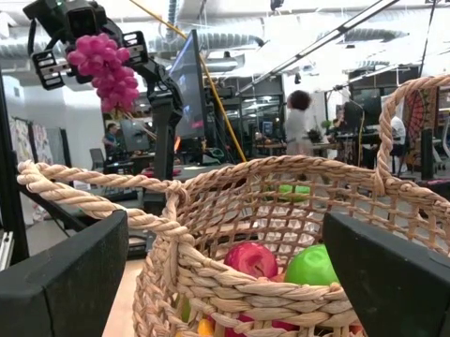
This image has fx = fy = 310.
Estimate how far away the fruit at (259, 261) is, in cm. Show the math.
Real span ≈ 6.9 cm
Edge pixels: (230, 250), (277, 268)
Span in pixels = √((277 - 230)² + (268 - 250)²) = 50 px
Distance from the camera = focal length × real span / span in pixels = 310 × 6.9 / 50 = 42.8 cm
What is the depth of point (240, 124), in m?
5.707
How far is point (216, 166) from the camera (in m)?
1.456
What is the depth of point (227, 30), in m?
4.714
